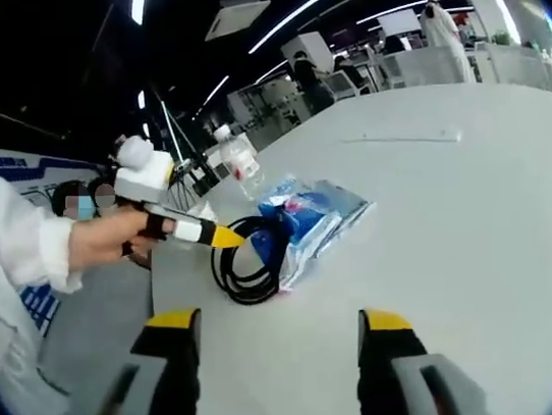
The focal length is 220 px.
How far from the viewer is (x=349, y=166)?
0.388m

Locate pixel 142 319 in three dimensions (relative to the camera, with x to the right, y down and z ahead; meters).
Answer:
(-0.270, 0.221, 0.323)

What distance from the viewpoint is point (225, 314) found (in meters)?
0.239

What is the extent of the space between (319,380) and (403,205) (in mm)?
218

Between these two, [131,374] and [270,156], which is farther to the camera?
[270,156]

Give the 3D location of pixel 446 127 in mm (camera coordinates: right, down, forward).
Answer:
(352, -171, 315)

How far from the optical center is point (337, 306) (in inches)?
7.03

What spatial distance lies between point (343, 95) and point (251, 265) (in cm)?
298.4

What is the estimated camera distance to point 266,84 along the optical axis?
197.83 inches

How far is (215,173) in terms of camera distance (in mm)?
921

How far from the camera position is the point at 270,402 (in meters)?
0.123

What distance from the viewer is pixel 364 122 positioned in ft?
1.855

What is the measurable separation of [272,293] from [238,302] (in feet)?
0.160

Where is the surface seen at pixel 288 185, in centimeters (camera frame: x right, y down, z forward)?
(2.4, -4.3, 40.5)

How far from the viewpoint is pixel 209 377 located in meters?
0.165

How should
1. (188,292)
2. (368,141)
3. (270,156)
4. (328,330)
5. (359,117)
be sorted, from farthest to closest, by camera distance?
(270,156) > (359,117) > (368,141) > (188,292) > (328,330)

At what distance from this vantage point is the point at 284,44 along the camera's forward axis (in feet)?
15.326

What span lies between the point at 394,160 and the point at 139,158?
38.1 cm

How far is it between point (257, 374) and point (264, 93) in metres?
5.910

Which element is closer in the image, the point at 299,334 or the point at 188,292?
the point at 299,334

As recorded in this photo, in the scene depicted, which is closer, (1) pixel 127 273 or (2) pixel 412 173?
(2) pixel 412 173

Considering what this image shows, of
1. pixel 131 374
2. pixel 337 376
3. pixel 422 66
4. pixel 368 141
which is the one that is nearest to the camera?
pixel 131 374

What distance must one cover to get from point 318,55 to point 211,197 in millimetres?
5942
